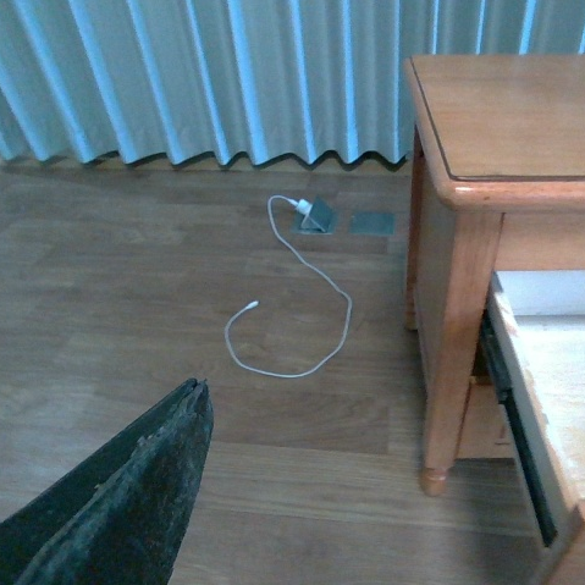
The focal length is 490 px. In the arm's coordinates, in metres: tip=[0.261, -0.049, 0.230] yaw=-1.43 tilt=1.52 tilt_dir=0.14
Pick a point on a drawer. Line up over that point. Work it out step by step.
Drawer: pixel (577, 377)
Going straight down, the gripper lands: below the picture
Gap right in the picture ≈ 0.212 m
Gap up in the picture ≈ 0.287 m
Picture right, in the arm's axes = (cos(yaw), sin(yaw)) = (cos(-1.43), sin(-1.43)) = (0.140, -0.990)
Picture up, in the arm's axes = (-sin(yaw), cos(yaw)) = (0.990, 0.140)
Move = gap right · picture right + gap up · picture up = 0.212 · (0.140, -0.990) + 0.287 · (0.990, 0.140) = (0.314, -0.170) m
Goal = tip + move = (0.261, -0.049) + (0.314, -0.170) = (0.575, -0.219) m
Length of the move = √(0.314² + (-0.170)²) = 0.357 m
Lined up to begin with (within 0.02 m)? 0.357 ≥ 0.02, so no
